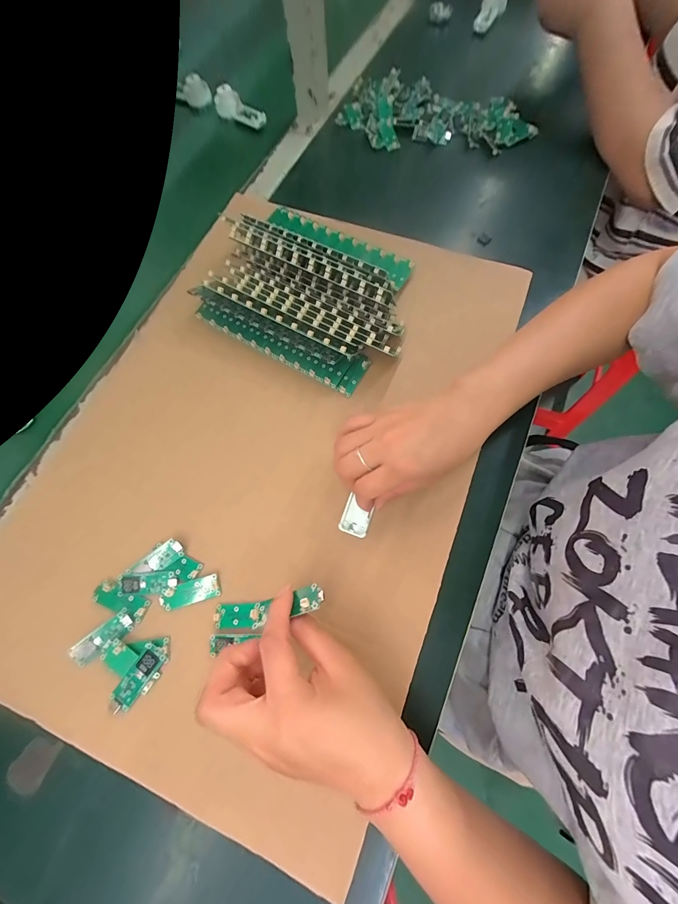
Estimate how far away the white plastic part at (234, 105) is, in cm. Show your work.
Edges: (215, 90), (263, 128)
Real size ≈ 9.5 cm
Size in pixels = √((263 - 215)² + (128 - 90)²) = 61 px
Focal length ≈ 330 px
Depth = focal length · real size / size in pixels = 330 · 9.5 / 61 = 51.4 cm
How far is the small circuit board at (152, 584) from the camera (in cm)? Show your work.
Edges: (119, 585), (179, 582)
Real size ≈ 5.2 cm
Size in pixels = √((179 - 119)² + (585 - 582)²) = 60 px
Depth = focal length · real size / size in pixels = 330 · 5.2 / 60 = 28.6 cm
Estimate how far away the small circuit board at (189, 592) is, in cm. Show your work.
Edges: (159, 602), (219, 583)
Real size ≈ 5.5 cm
Size in pixels = √((219 - 159)² + (602 - 583)²) = 63 px
Depth = focal length · real size / size in pixels = 330 · 5.5 / 63 = 28.8 cm
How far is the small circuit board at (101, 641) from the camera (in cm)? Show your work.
Edges: (73, 661), (130, 617)
Real size ≈ 6.0 cm
Size in pixels = √((130 - 73)² + (661 - 617)²) = 72 px
Depth = focal length · real size / size in pixels = 330 · 6.0 / 72 = 27.5 cm
